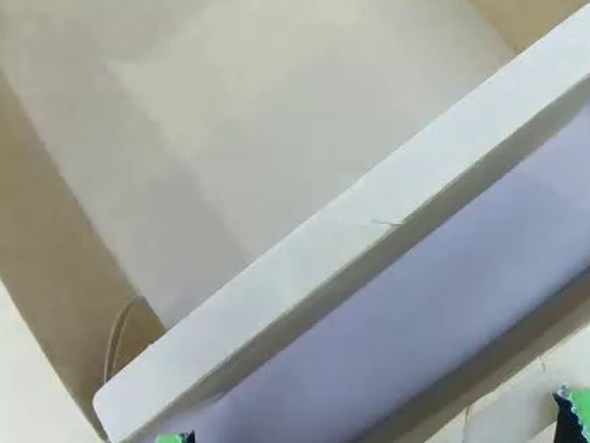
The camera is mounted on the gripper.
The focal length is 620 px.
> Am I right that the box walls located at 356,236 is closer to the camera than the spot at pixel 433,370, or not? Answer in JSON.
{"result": true}
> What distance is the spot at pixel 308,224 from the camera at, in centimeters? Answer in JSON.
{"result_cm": 16.0}
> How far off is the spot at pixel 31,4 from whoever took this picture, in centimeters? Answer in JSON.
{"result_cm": 28.9}
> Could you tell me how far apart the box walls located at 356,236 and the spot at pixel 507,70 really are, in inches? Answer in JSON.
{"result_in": 2.3}
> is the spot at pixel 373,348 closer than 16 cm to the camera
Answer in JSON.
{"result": false}
